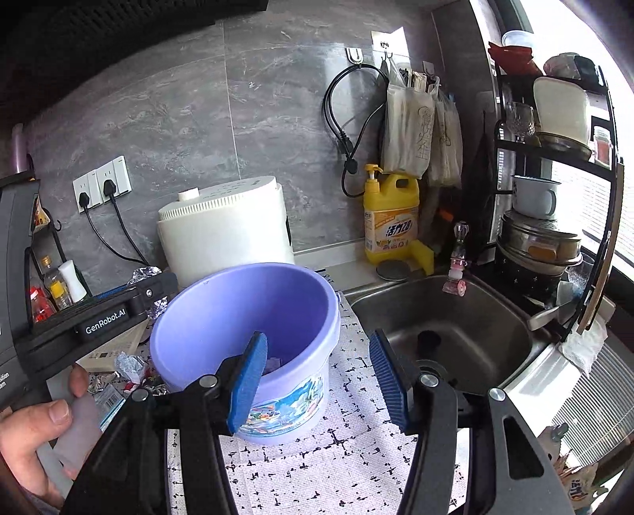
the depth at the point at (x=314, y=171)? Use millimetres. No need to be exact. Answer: Approximately 521mm.
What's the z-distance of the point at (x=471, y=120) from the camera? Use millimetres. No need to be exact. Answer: Approximately 439mm.
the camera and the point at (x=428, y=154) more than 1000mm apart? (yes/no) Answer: No.
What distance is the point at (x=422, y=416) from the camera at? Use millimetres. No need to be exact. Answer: Approximately 64mm.
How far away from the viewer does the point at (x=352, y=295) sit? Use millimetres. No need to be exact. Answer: Approximately 506mm.
